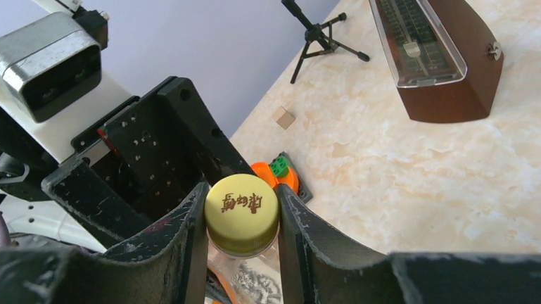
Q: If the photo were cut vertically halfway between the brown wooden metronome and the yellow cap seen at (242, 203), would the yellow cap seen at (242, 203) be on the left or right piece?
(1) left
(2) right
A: 1
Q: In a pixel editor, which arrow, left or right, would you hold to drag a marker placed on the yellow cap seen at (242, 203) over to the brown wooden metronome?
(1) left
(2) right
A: 2
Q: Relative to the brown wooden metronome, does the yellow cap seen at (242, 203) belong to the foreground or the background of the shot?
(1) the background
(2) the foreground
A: 2
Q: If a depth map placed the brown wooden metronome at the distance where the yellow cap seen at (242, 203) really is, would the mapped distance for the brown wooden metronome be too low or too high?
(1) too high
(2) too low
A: 2
